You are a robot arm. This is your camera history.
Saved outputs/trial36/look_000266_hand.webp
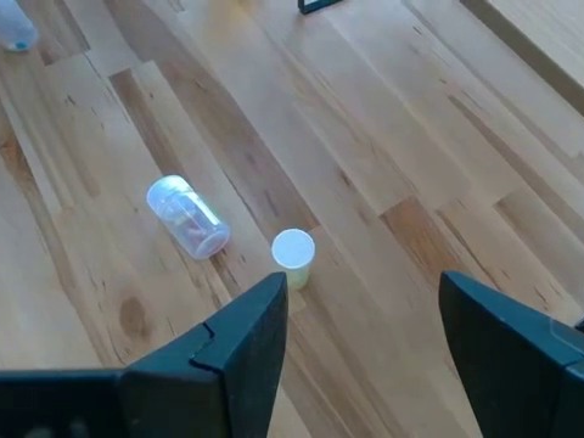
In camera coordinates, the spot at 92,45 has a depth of 40.0 cm.
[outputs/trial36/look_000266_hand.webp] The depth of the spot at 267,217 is 32.2 cm.
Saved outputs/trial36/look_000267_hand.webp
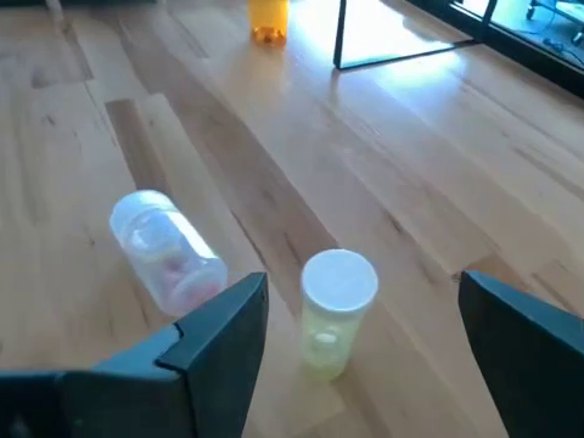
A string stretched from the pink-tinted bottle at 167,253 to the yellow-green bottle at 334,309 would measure 9.1 cm.
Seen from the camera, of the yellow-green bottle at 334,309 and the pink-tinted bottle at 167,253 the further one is the pink-tinted bottle.
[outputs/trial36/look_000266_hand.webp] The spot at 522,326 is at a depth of 6.8 cm.
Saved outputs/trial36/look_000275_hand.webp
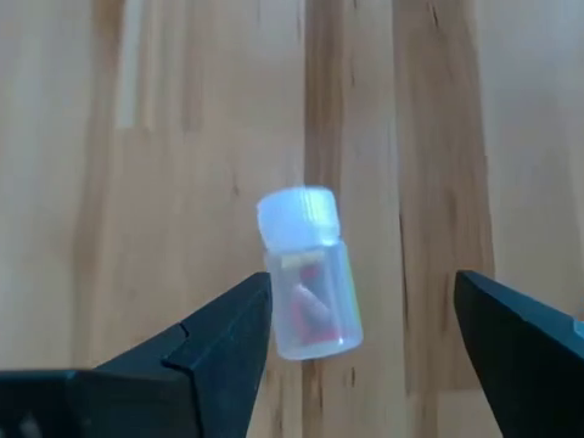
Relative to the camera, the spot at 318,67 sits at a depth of 19.2 cm.
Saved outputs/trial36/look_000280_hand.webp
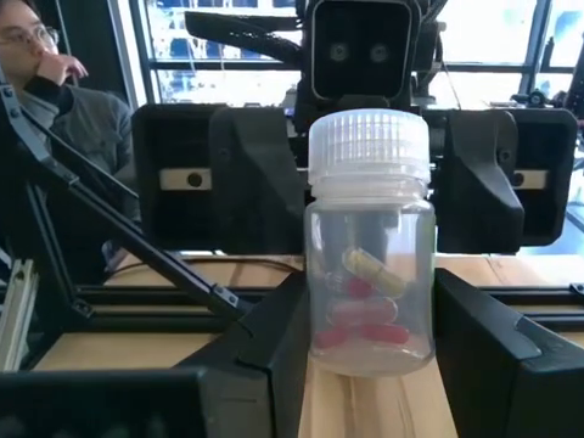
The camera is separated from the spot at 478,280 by 57.6 cm.
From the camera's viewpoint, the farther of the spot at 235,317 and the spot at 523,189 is the spot at 235,317.
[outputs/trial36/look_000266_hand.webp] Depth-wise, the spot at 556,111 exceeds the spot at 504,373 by 29.4 cm.
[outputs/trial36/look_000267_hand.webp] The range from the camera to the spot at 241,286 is 9.6 cm.
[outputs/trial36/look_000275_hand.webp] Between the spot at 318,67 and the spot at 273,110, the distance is 3.1 cm.
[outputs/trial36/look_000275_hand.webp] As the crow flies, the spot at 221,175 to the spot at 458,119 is 11.7 cm.
